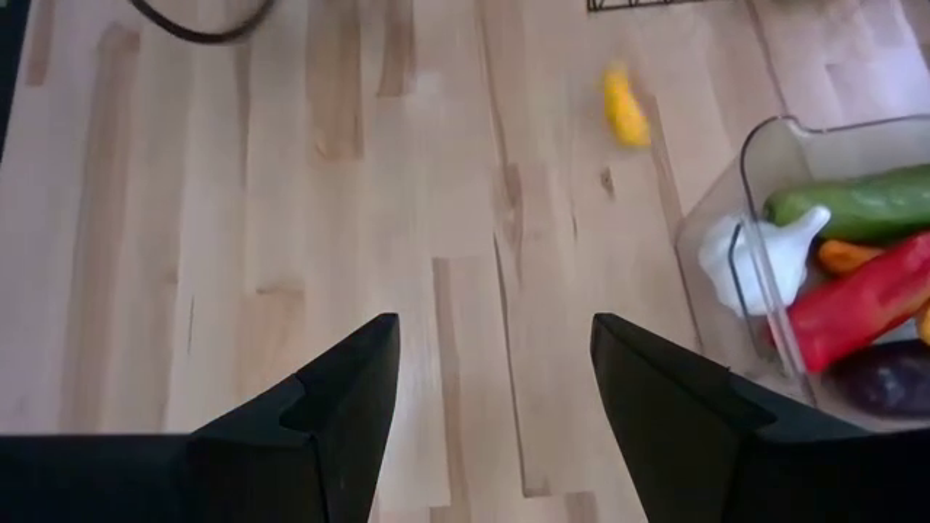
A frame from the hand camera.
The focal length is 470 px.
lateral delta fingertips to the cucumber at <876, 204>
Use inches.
I'd say 9.3 inches to the right.
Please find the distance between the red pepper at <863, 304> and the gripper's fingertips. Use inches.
Roughly 10.3 inches.
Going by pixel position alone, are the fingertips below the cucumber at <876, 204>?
Yes.
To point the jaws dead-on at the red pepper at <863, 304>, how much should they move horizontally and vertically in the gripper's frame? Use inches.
Shift 8.4 inches to the right and 2.4 inches down.
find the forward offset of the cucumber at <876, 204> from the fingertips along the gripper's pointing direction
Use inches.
6.9 inches along the approach axis.
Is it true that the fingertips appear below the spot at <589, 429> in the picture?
No.
